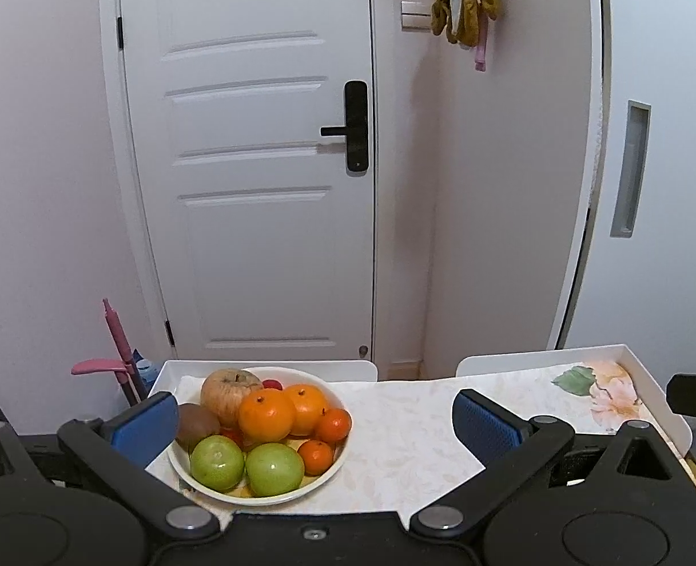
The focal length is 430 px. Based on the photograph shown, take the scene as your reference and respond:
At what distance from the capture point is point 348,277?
4.752 feet

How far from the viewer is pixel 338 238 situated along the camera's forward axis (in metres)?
1.384

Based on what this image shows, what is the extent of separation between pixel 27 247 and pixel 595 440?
1.045m

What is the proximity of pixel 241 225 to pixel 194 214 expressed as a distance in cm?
16.2

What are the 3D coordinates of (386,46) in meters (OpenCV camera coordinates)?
(0.123, -0.691, 1.111)

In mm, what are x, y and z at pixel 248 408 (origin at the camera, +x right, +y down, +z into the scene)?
(-95, 121, 389)

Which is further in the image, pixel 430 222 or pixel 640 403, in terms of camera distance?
pixel 430 222

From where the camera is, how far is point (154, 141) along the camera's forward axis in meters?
1.198

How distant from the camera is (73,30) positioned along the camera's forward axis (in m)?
0.849

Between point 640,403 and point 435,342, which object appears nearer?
point 640,403

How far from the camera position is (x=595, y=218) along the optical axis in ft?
1.739

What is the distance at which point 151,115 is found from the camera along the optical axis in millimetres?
1160

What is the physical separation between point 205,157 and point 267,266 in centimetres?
41.8

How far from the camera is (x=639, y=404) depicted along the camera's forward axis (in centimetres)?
47.4

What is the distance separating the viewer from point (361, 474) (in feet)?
1.349

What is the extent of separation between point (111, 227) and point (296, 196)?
60.0 centimetres

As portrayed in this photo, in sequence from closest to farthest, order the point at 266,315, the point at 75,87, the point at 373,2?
the point at 75,87 → the point at 373,2 → the point at 266,315

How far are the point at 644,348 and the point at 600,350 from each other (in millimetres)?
220

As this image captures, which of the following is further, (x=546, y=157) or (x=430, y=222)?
(x=430, y=222)

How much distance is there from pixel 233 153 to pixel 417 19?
698 millimetres

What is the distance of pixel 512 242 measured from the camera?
75.7cm

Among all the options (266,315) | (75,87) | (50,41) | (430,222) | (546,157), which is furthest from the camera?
(266,315)

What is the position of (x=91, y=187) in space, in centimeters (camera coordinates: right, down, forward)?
(-73.5, -28.3, 105.2)
